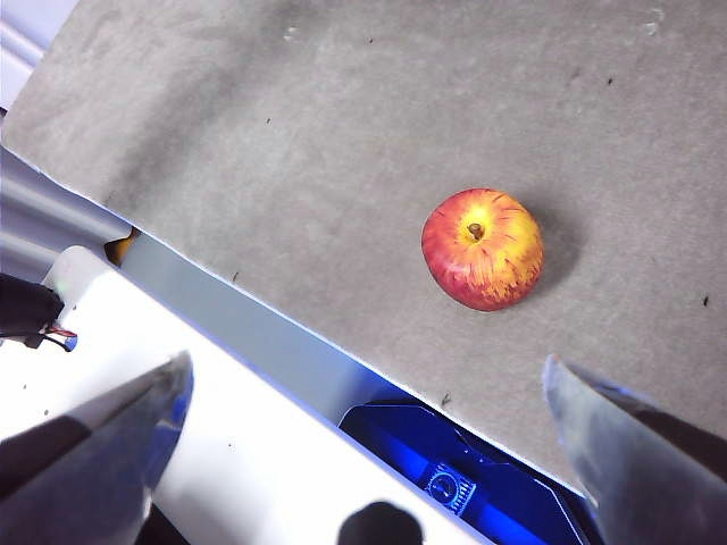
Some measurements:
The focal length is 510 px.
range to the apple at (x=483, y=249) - 0.290 m
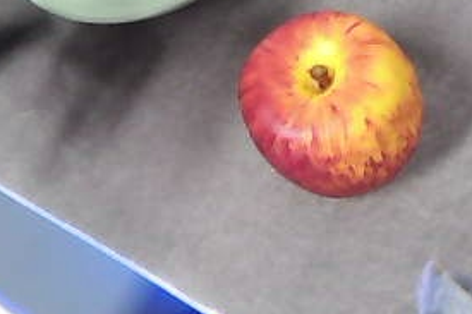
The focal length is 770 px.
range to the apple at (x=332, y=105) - 0.289 m
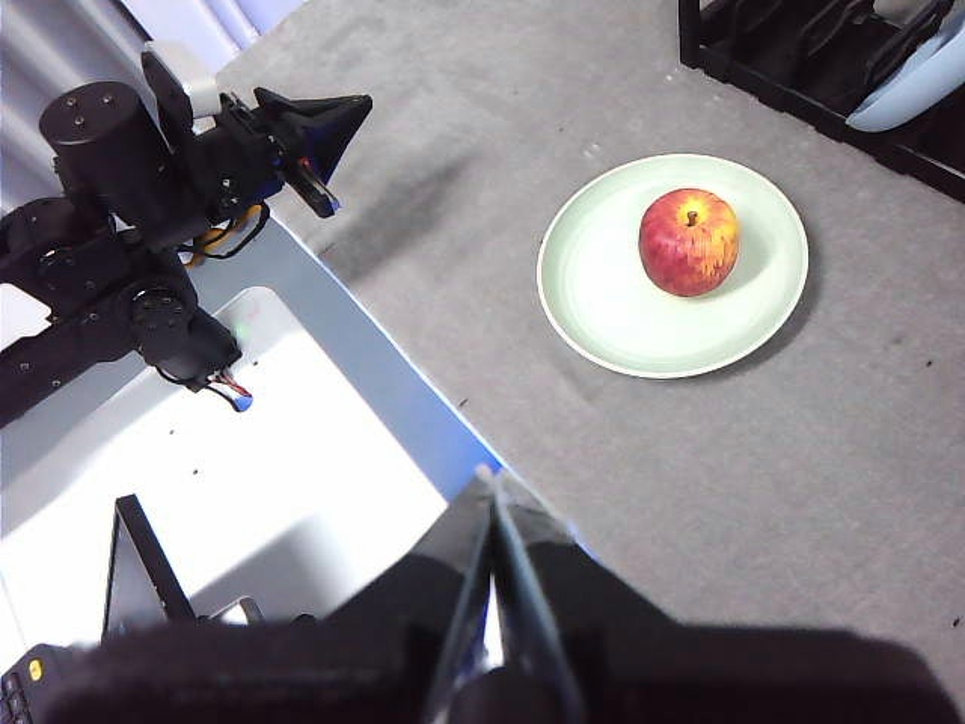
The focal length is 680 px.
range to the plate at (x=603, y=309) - 0.540 m
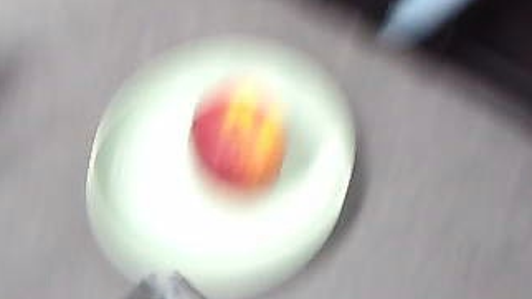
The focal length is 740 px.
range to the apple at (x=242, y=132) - 0.518 m
